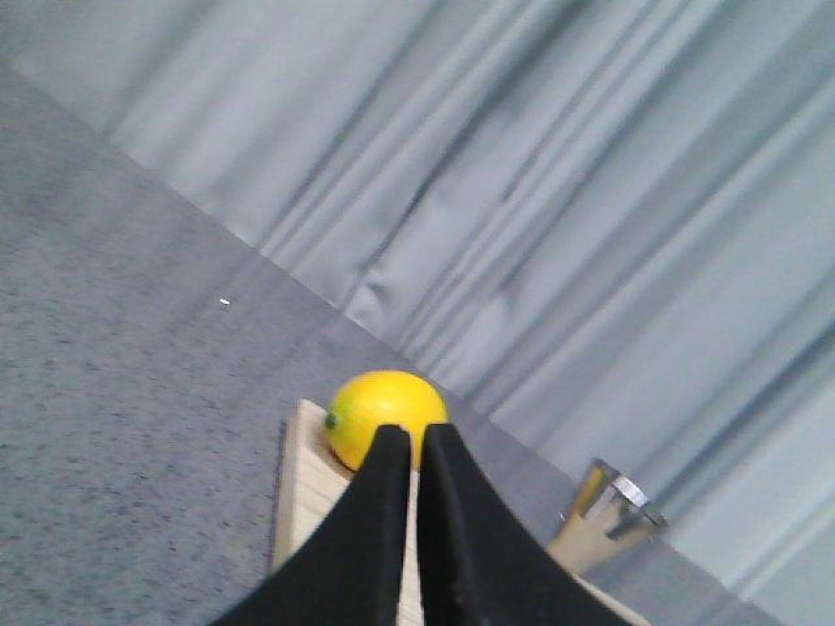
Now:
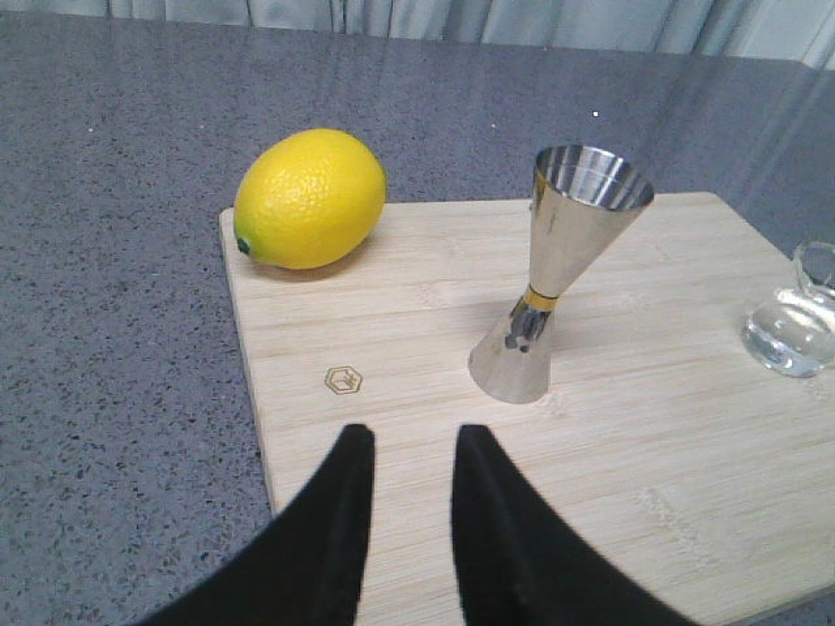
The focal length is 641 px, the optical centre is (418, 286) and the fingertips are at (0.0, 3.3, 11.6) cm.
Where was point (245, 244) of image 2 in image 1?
[336, 420]
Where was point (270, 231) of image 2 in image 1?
[360, 418]
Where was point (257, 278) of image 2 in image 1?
[315, 455]
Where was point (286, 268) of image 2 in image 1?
[336, 461]
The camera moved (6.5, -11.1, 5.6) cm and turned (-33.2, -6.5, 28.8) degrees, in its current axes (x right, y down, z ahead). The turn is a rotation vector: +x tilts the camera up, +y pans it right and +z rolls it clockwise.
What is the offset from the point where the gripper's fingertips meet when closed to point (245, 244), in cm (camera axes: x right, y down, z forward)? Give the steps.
In image 1: (336, 420)
Lens distortion: small
Without the rotation = (336, 420) rotated by (33.2, 6.5, -28.8) degrees = (387, 57)
Parallax in y = 57 - 244 = -187 px
Pixels from centre = 57 - 286 = -229 px
Depth = (focal length * move down - pixels from centre * move ahead) / parallax = (641 * (-11.1) - (-229) * 5.6) / (-187) = (-7115.1 - (-1282.4)) / (-187) = -5832.7 / (-187) = 31.2 cm
Right of the camera = (x - centre x) * depth / focal length = (245 - 418) * 31.2 / 641 = -8.4 cm
Down from the camera = (y - centre y) * depth / focal length = (244 - 286) * 31.2 / 641 = -2.0 cm
From the fingertips = (right, down, depth) - fingertips = (-8.4, -2.0, 31.2) - (0.0, 3.3, 11.6) = (-8.4, -5.3, 19.6) cm
Between the fingers? no
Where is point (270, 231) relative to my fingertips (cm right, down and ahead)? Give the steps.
In image 1: (360, 418)
Lens distortion: small
Without the rotation = (360, 418) rotated by (33.2, 6.5, -28.8) degrees = (408, 43)
Parallax in y = 43 - 231 = -188 px
Pixels from centre = 43 - 286 = -243 px
Depth = (focal length * move down - pixels from centre * move ahead) / parallax = (641 * (-11.1) - (-243) * 5.6) / (-188) = (-7115.1 - (-1360.8)) / (-188) = -5754.3 / (-188) = 30.6 cm
Right of the camera = (x - centre x) * depth / focal length = (270 - 418) * 30.6 / 641 = -7.1 cm
Down from the camera = (y - centre y) * depth / focal length = (231 - 286) * 30.6 / 641 = -2.6 cm
From the fingertips = (right, down, depth) - fingertips = (-7.1, -2.6, 30.6) - (0.0, 3.3, 11.6) = (-7.1, -5.9, 19.0) cm
Between the fingers? no
